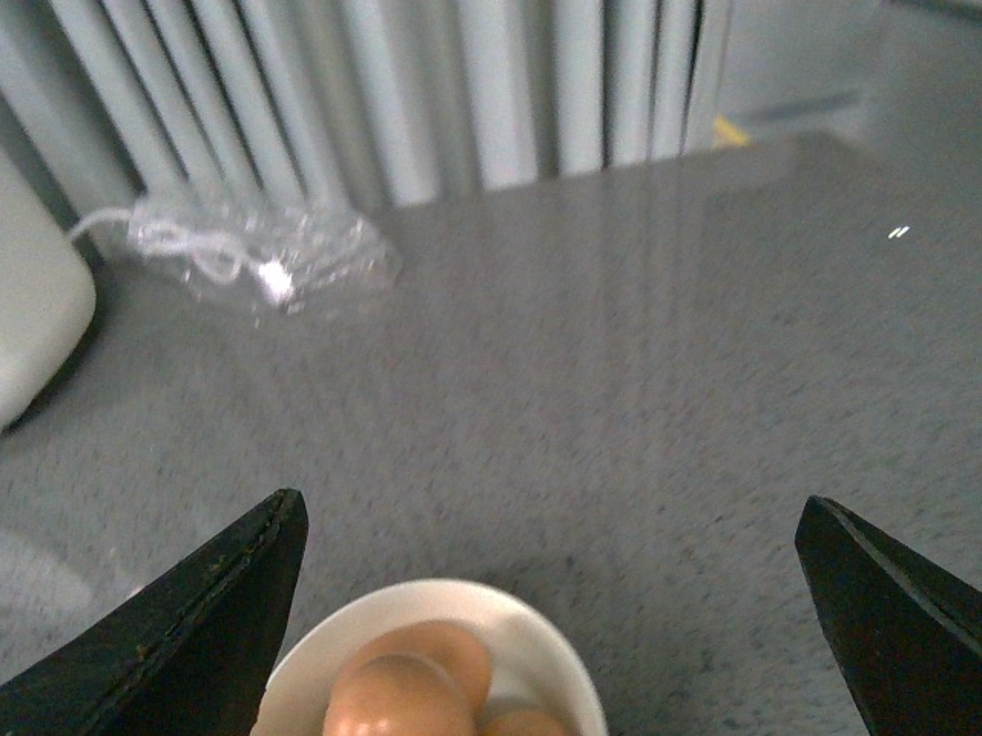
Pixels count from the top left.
* **fingertip plane to the white bowl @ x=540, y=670:** 6.1 centimeters.
* **Fingers up or down in cam image for the white bowl:** Down.
* **the white bowl horizontal offset from tool tip:** Right: 0.9 centimeters.
